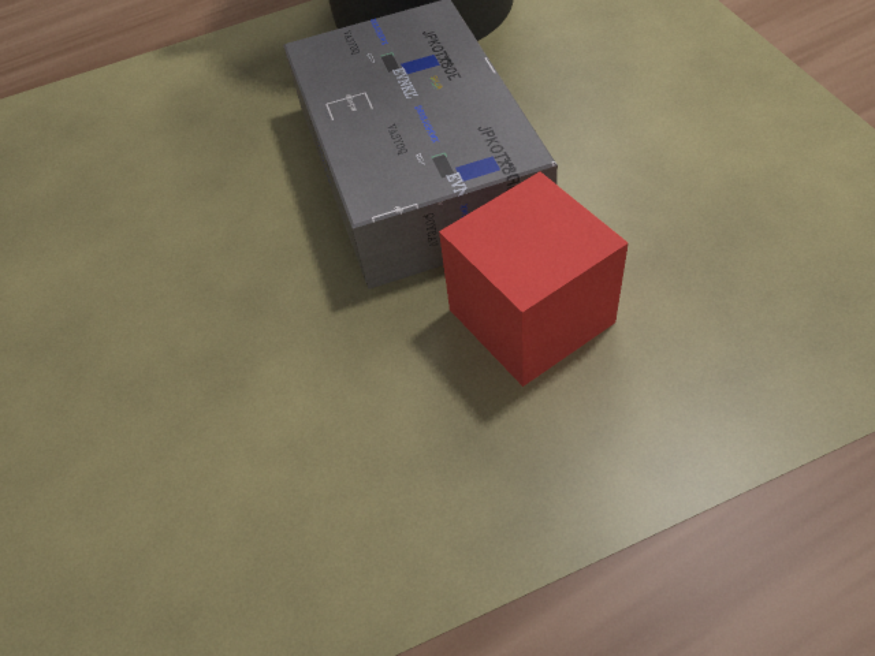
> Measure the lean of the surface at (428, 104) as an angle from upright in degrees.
about 90°
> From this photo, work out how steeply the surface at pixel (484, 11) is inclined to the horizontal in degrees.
about 87°
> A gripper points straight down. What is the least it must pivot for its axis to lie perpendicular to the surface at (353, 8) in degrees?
about 87°
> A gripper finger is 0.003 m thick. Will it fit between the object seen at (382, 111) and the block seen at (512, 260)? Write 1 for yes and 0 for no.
1
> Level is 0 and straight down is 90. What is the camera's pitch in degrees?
about 54°
